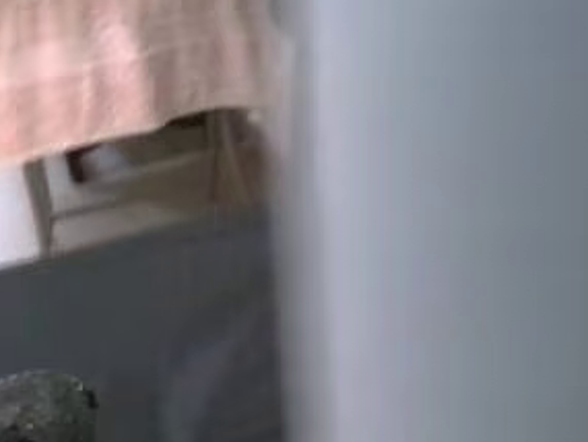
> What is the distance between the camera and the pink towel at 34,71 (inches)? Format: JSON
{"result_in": 39}
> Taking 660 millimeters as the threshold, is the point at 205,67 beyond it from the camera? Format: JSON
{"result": true}
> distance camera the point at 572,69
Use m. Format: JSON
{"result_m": 0.06}
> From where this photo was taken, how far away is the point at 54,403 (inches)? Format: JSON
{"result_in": 4}
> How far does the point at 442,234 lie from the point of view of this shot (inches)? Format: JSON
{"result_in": 2}
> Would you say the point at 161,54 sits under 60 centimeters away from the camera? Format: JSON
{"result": false}
